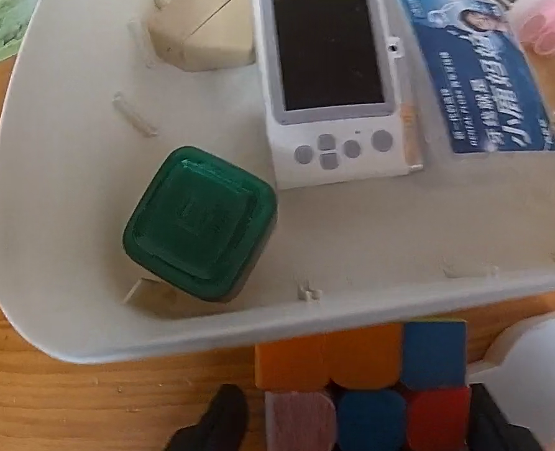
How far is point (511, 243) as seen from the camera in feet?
0.476

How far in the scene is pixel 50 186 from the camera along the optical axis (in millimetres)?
79

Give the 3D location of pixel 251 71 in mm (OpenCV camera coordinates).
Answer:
(-14, -69, 162)

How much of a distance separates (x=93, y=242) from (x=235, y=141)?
0.077 m

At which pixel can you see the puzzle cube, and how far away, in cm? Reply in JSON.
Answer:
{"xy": [366, 423], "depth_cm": 8.3}

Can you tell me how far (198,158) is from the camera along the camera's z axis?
11.0 centimetres

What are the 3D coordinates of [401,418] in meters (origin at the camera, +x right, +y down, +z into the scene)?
(0.030, 0.048, 0.083)

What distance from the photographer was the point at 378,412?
0.083 m

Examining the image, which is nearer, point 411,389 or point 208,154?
point 411,389

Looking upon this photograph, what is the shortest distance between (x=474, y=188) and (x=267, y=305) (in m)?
0.101

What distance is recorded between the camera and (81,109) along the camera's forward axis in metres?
0.095

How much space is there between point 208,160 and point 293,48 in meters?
0.051

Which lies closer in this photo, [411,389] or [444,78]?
[411,389]

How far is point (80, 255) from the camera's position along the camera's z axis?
8.6cm

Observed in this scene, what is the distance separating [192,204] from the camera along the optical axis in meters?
0.107

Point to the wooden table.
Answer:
(9, 411)

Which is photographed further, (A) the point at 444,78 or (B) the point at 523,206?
(B) the point at 523,206

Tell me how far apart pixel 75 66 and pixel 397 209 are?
12.7 cm

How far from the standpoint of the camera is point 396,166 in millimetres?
129
